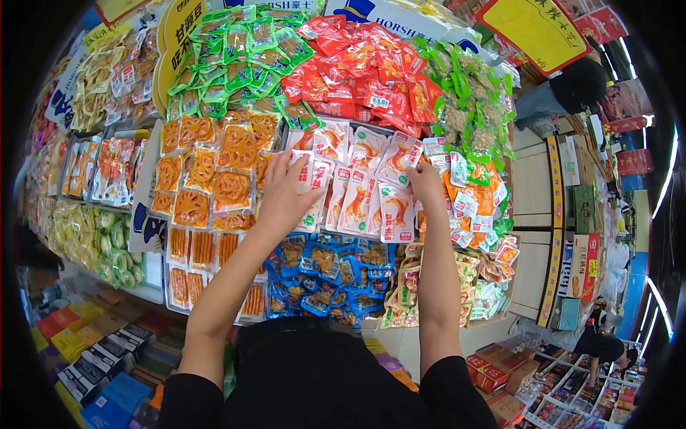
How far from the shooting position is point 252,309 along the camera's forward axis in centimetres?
49.6

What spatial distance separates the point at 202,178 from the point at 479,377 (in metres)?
2.30

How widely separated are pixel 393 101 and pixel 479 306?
69.5 centimetres

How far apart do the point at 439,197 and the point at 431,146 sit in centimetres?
16.9

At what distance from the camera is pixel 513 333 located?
76.32 inches

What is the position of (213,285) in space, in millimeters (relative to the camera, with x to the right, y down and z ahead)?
(-205, 92, 272)

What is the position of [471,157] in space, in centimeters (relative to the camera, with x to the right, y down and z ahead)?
(28.7, -15.8, 45.4)

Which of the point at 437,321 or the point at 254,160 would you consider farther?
the point at 254,160

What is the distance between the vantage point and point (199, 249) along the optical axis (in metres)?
0.44

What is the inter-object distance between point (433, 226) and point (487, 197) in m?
0.25

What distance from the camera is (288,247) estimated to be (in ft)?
1.54

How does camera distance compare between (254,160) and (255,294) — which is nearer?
(254,160)

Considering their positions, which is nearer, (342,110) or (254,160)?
(254,160)

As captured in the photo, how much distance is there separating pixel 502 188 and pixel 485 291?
0.38 meters

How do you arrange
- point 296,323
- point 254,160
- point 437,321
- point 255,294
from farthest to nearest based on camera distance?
point 255,294, point 296,323, point 254,160, point 437,321

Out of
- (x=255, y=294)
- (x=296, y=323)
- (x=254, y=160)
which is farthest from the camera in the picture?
(x=255, y=294)

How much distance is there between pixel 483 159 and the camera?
45.6 cm

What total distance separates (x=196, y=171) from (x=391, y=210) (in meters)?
0.41

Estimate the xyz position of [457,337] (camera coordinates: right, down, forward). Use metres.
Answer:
(0.177, 0.191, 0.303)

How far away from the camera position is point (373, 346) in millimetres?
1309

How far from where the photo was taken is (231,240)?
46.8 cm

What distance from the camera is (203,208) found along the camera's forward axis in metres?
0.36

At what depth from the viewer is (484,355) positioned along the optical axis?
162.2cm
